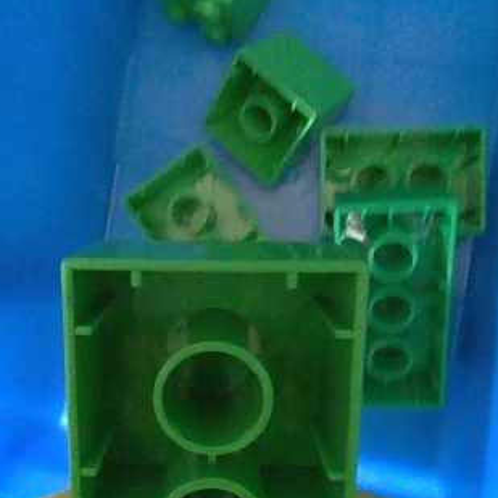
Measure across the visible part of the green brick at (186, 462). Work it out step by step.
True size ≈ 3.3 cm
Edge pixels: (71, 462), (356, 462)
Apparent size = 356 − 71 = 285 px
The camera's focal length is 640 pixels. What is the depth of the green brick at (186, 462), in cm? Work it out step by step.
Distance = focal length × true size ÷ apparent size = 640 × 3.3 ÷ 285 = 7.4 cm
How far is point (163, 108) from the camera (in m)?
0.225
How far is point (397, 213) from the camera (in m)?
0.170
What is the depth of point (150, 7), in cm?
22.6
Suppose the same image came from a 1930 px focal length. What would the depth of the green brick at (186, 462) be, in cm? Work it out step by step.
Distance = focal length × true size ÷ apparent size = 1930 × 3.3 ÷ 285 = 22.3 cm
